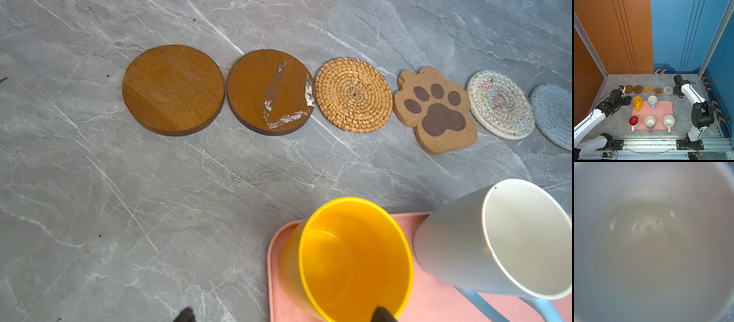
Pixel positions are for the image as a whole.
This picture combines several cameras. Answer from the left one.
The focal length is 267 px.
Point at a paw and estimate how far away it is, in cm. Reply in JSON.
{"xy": [436, 109], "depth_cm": 35.8}
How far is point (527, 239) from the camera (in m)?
0.234
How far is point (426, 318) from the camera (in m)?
0.271
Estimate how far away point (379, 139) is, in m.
0.335
